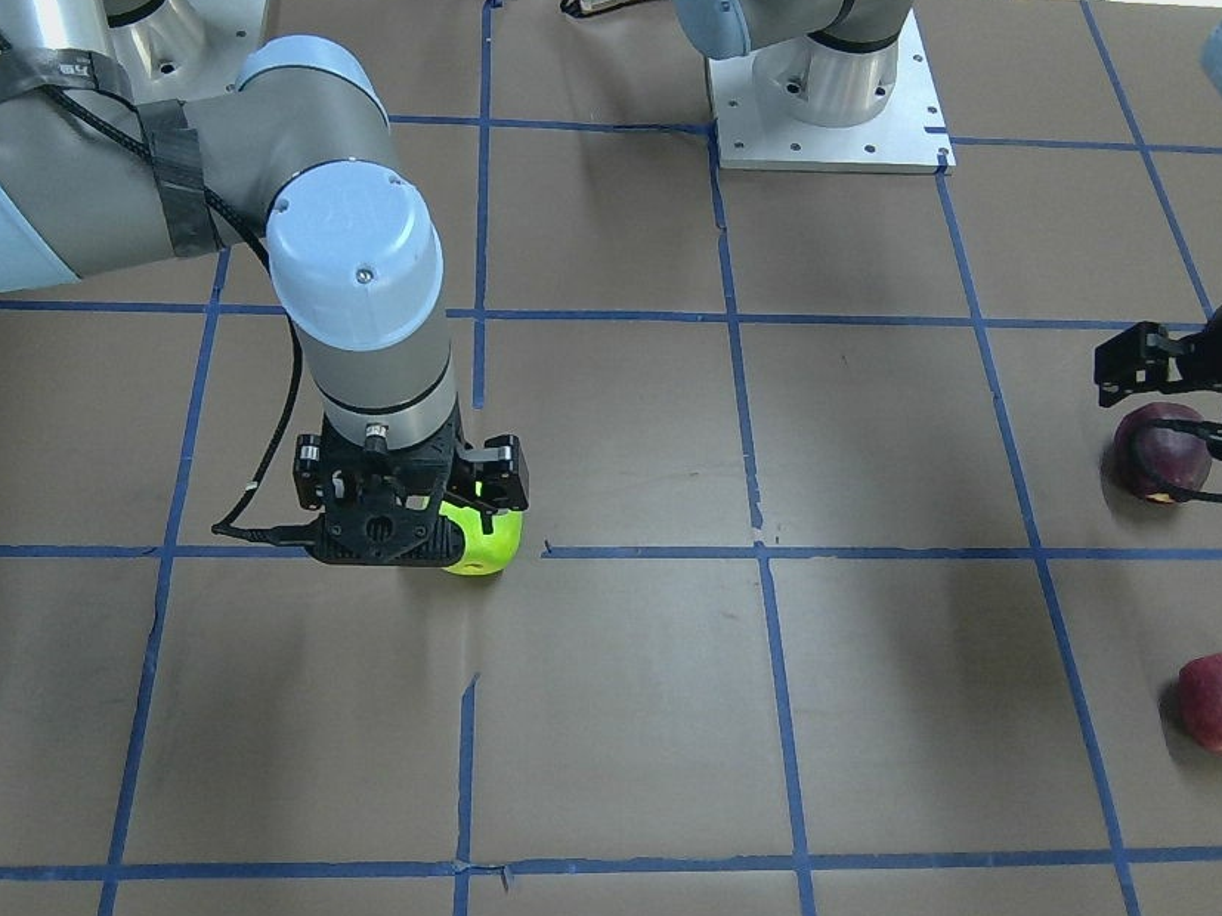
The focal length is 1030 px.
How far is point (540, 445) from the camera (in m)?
0.905
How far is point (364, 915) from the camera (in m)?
0.716
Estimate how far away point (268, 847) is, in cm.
73.4
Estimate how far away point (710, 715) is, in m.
0.796
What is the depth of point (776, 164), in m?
1.081
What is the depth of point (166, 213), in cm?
51.0
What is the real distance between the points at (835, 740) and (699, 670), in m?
0.115
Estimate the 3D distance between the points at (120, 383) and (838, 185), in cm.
73.0
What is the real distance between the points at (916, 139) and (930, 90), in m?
0.083
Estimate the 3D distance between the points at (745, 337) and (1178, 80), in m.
0.643
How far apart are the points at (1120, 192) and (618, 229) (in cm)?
54.1
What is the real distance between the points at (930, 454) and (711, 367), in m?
0.208
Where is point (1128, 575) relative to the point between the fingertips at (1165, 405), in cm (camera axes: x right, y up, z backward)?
3.4, -14.4, -11.0
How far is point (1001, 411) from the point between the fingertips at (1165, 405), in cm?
19.2
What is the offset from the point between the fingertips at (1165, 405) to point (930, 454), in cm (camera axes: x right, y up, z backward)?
-11.6, -4.4, -15.9
